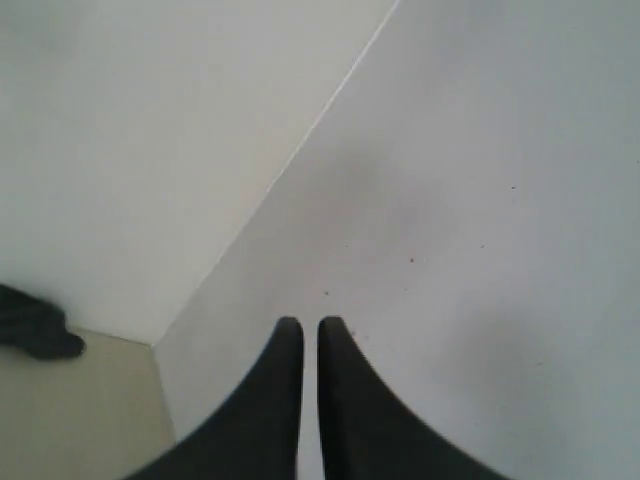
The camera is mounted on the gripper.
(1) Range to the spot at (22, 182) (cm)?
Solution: 71.3 cm
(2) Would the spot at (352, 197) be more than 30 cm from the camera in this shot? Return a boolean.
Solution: true
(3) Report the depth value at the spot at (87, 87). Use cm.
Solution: 65.7 cm
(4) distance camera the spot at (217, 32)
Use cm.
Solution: 66.2 cm
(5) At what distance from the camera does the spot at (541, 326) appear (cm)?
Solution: 39.7 cm
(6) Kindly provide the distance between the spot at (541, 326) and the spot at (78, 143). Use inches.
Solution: 24.7 in
